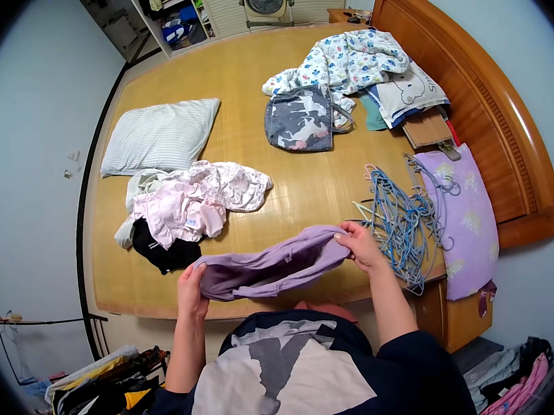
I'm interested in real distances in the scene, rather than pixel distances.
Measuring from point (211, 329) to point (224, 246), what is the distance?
337 millimetres

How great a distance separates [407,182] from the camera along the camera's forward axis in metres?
0.783

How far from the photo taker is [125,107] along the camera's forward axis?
1101 mm

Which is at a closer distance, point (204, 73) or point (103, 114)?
point (204, 73)

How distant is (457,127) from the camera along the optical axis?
73.9 centimetres

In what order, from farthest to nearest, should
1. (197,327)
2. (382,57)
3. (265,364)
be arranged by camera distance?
(382,57), (197,327), (265,364)

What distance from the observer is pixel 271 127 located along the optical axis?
0.871m

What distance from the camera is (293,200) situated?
32.52 inches

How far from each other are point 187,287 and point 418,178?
0.924 meters

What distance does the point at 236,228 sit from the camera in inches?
32.05

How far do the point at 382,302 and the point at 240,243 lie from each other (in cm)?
55.8

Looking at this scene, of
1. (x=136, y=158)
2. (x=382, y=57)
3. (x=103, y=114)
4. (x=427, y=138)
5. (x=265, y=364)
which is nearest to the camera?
(x=265, y=364)

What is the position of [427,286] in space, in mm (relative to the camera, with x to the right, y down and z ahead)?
(818, 432, 896)

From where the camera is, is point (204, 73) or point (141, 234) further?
point (204, 73)

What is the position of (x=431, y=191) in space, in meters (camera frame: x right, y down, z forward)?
(0.644, -0.071, 0.723)

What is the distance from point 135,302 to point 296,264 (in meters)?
0.835

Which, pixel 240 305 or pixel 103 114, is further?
pixel 103 114

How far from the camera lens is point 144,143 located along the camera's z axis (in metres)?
0.870

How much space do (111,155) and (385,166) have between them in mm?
1418

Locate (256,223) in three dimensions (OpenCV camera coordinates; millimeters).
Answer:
(-78, 61, 814)

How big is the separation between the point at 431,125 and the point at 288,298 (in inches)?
39.69

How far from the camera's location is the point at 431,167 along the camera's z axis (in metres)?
0.738

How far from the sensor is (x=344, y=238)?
42.9 centimetres
